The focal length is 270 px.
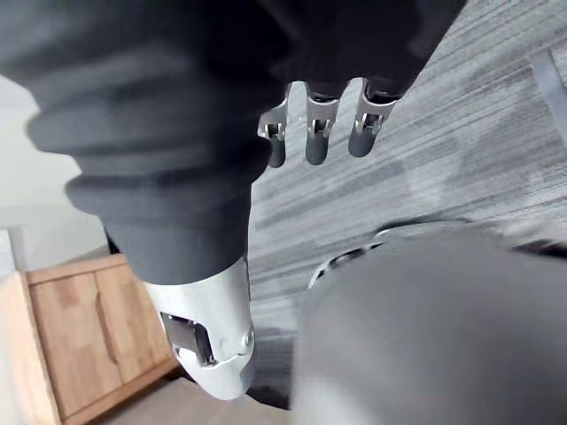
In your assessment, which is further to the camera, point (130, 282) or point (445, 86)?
point (130, 282)

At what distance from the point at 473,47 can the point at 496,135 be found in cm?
16.3

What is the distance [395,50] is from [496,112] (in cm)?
55.0

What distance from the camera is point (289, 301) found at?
744 mm

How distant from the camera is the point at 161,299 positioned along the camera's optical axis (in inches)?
3.02

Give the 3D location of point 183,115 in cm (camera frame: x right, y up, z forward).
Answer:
(-1.7, 1.9, 4.8)

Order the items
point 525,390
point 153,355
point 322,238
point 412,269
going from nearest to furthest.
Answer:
point 525,390 → point 412,269 → point 322,238 → point 153,355

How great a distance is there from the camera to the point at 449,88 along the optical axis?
49.1cm

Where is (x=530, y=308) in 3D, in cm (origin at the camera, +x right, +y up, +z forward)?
(10.5, -3.6, 10.9)

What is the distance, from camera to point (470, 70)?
0.473 m

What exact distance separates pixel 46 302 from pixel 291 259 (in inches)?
25.95

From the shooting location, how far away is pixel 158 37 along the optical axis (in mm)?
40

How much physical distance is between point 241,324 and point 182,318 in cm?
2.0

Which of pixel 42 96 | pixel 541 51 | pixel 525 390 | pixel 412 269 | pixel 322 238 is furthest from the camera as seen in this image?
pixel 322 238

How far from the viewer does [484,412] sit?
9.1cm

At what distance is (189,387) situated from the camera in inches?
34.86

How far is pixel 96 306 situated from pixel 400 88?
3.163ft

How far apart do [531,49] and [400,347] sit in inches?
23.27

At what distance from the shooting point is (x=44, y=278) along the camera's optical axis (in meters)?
0.723

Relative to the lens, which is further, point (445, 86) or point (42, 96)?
point (445, 86)

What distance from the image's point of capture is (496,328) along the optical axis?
4.26 inches

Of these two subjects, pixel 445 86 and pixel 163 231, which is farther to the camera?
pixel 445 86

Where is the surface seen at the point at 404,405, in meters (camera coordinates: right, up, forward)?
(0.049, -0.070, 0.102)
